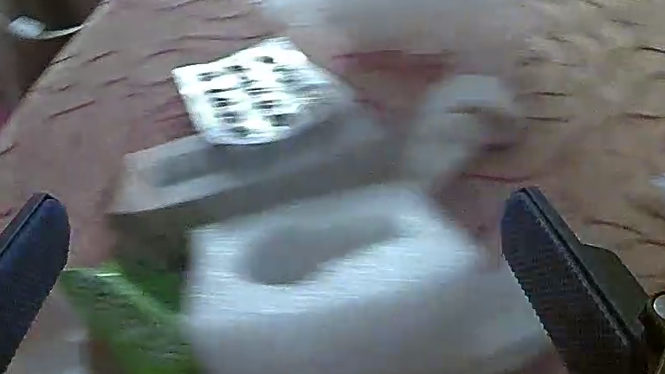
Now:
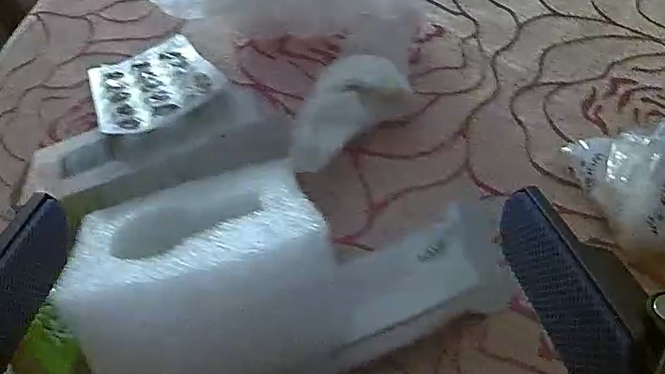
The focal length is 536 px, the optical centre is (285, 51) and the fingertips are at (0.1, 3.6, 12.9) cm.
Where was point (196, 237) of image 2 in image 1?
[332, 262]
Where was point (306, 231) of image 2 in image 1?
[455, 260]
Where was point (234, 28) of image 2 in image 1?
[345, 37]
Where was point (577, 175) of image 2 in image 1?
out of view
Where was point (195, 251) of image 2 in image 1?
[333, 277]
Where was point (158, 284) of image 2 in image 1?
[292, 308]
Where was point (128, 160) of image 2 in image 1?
[235, 172]
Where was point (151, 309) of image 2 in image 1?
[282, 333]
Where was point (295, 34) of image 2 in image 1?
[406, 49]
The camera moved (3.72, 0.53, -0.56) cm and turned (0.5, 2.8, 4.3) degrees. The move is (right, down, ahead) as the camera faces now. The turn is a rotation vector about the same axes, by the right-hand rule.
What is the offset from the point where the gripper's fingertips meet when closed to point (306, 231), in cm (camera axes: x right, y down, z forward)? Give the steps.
Match in image 1: (455, 260)
Lens distortion: too large to triangulate
Estimated depth ≈ 13.9 cm
Right of the camera ≈ 0.6 cm
Down from the camera ≈ 4.9 cm
From the fingertips = (right, down, depth) - fingertips = (0.6, 4.9, 13.9) - (0.1, 3.6, 12.9) = (0.5, 1.3, 1.0) cm
Between the fingers? maybe
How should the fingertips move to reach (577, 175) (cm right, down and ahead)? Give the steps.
Match in image 1: out of view, so can't triangulate
Estimated depth ≈ 18.1 cm
Right of the camera ≈ 11.3 cm
Down from the camera ≈ 4.8 cm
From the fingertips = (right, down, depth) - fingertips = (11.3, 4.8, 18.1) - (0.1, 3.6, 12.9) = (11.2, 1.2, 5.2) cm
Between the fingers? no
